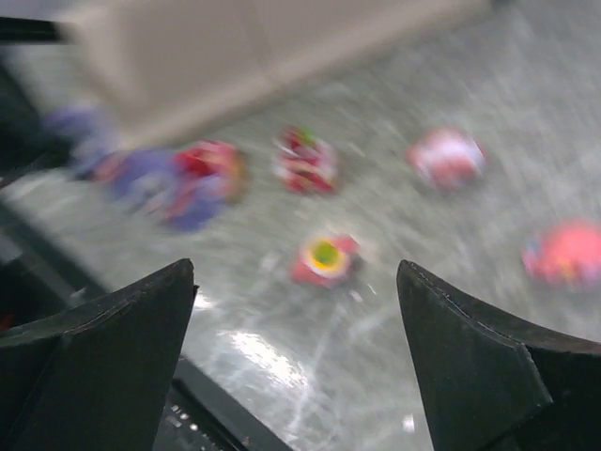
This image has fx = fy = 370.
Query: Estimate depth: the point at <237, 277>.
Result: 13.9 in
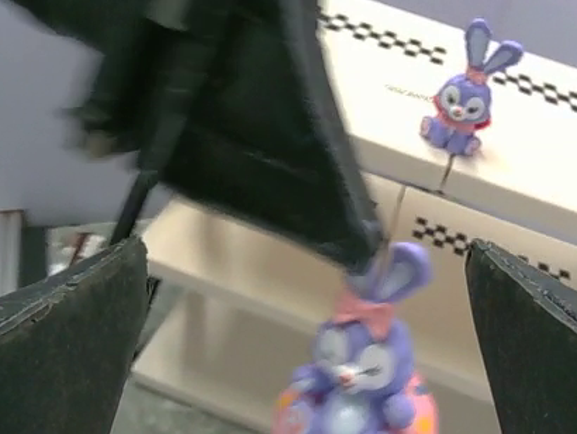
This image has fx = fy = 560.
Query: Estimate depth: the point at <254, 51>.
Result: 6.6 in
